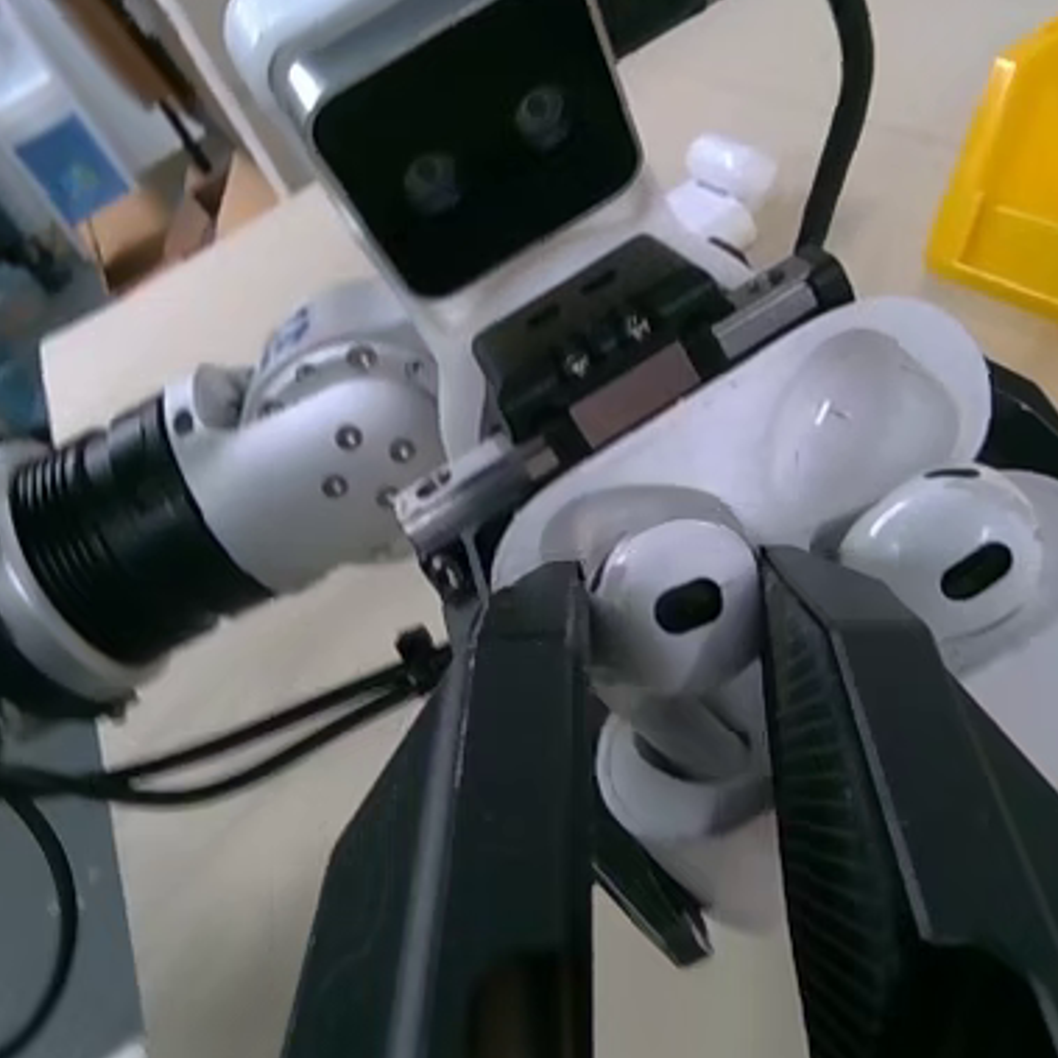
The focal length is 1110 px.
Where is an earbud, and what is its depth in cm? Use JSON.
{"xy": [950, 537], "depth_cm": 11.4}
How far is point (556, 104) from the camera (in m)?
0.153
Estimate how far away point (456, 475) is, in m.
0.168
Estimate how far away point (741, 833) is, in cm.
11.6
